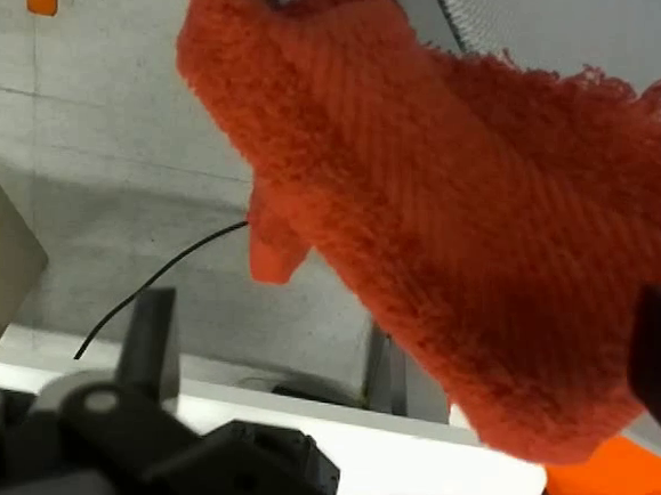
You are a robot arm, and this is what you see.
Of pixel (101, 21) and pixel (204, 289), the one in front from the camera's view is pixel (101, 21).
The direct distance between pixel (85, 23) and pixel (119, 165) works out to 24cm.
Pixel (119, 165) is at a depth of 136cm.
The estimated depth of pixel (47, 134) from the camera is 133cm.
